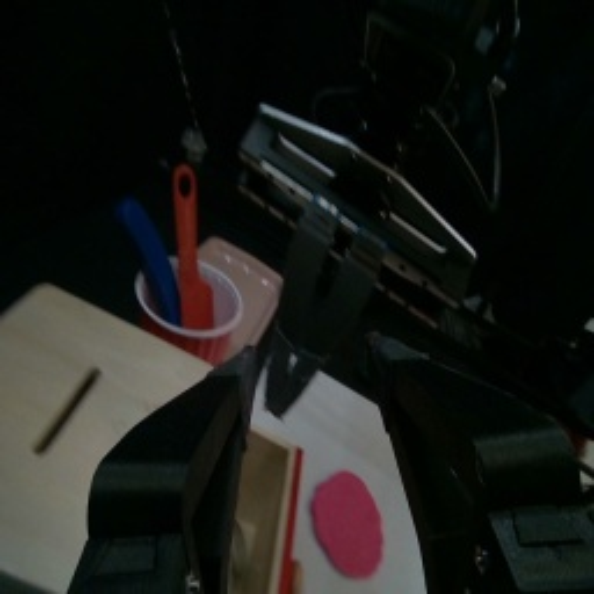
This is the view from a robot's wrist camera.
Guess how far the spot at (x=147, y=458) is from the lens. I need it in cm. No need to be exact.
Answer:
I'd say 7 centimeters.
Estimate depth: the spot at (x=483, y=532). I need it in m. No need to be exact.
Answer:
Estimated at 0.07 meters.
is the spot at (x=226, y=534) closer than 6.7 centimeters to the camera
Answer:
no
